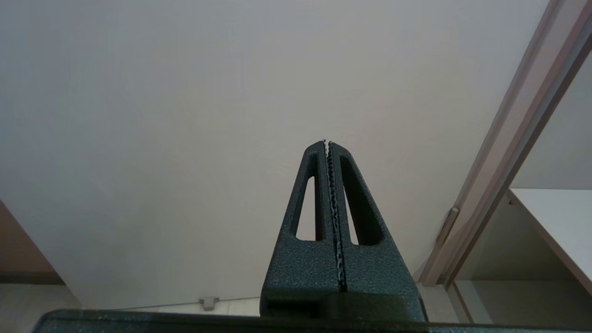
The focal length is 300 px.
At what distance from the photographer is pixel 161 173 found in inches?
21.96

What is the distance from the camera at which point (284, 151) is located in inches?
21.71

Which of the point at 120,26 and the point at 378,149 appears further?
the point at 378,149

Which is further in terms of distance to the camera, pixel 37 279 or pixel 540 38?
pixel 37 279

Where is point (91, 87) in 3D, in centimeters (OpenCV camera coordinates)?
(-31.1, -12.3, 44.7)

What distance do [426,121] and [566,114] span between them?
0.816 feet

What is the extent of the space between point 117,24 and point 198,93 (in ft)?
0.442

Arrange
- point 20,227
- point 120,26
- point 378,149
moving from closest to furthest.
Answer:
point 120,26
point 378,149
point 20,227

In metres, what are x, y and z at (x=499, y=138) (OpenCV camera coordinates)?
(0.393, -0.059, 0.574)

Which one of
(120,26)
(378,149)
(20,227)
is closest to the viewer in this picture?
(120,26)

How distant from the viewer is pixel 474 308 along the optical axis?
2.695ft

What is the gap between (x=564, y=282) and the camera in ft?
2.809

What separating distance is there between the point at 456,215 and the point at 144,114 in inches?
27.43

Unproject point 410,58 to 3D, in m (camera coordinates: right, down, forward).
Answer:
(0.178, -0.172, 0.465)

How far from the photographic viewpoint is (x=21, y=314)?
84.6 cm

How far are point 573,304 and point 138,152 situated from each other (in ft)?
3.783

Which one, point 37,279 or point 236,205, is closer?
point 236,205

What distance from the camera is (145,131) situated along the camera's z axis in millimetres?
500

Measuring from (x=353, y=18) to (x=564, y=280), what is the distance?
98.8 cm

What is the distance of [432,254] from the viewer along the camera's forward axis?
0.814 metres

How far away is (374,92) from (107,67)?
41.2cm

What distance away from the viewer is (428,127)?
0.549m

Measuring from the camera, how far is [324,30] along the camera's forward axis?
42.8cm
